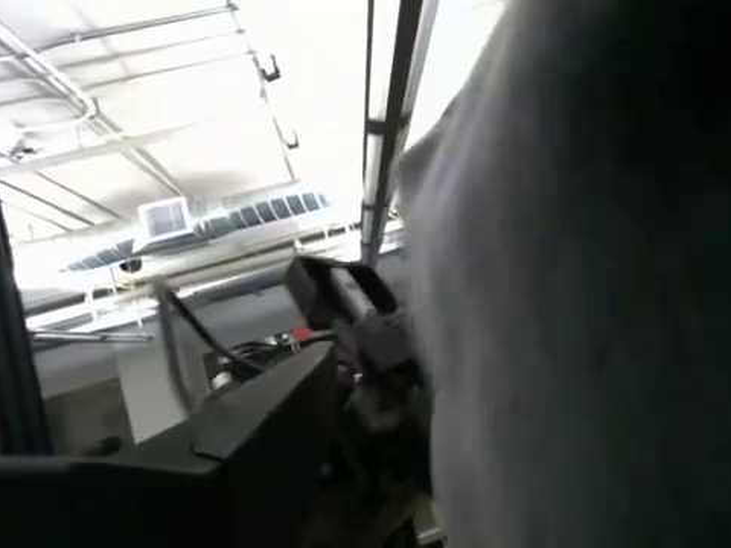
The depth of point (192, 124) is 317.0 cm.
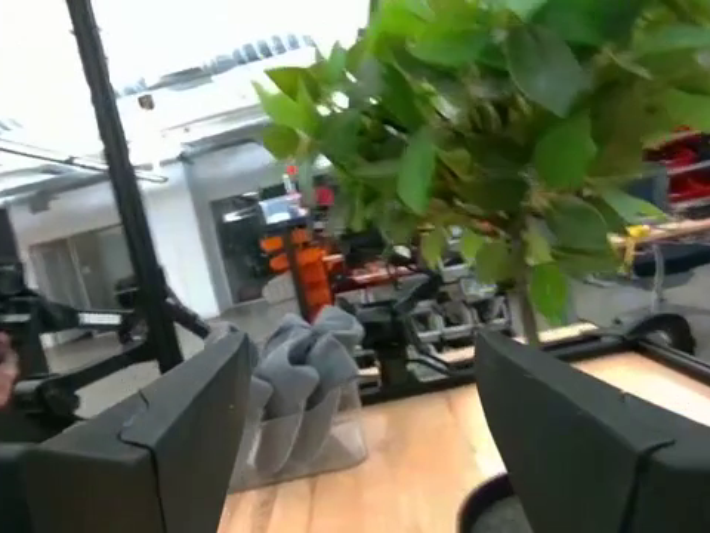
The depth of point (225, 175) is 547.1 cm.
